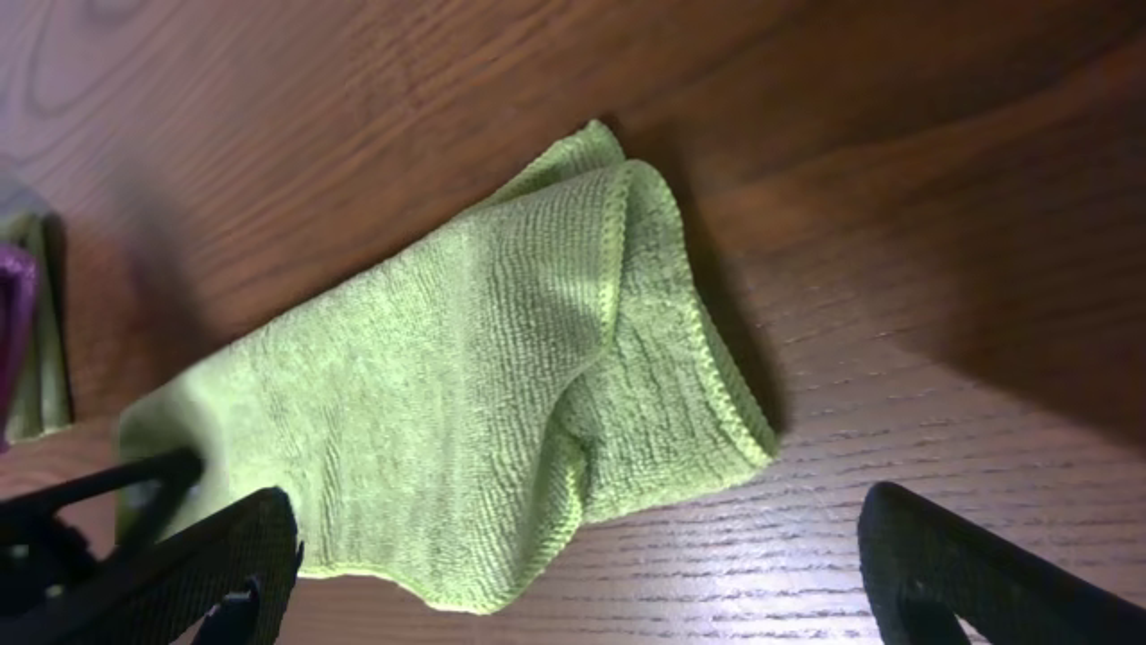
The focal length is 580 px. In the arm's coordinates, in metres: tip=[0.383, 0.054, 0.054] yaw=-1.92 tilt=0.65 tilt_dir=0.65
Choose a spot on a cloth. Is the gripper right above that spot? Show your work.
Cloth: at (495, 400)
Going straight down, the gripper lands at: (685, 451)
Gap right in the image: about -0.044 m
Gap up in the image: about 0.010 m
Image right, in the arm's axes = (cos(yaw), sin(yaw)) = (cos(-1.92), sin(-1.92)) = (-0.342, -0.940)
Image up, in the arm's axes = (-sin(yaw), cos(yaw)) = (0.940, -0.342)
Move = gap right * image right + gap up * image up = -0.044 * (-0.342, -0.940) + 0.010 * (0.940, -0.342) = (0.024, 0.038) m
New position = tip + move = (0.383, 0.054) + (0.024, 0.038) = (0.407, 0.092) m
Length of the move = sqrt(0.024^2 + 0.038^2) = 0.045 m
Lined up (within 0.02 m)? 0.045 >= 0.02, so no
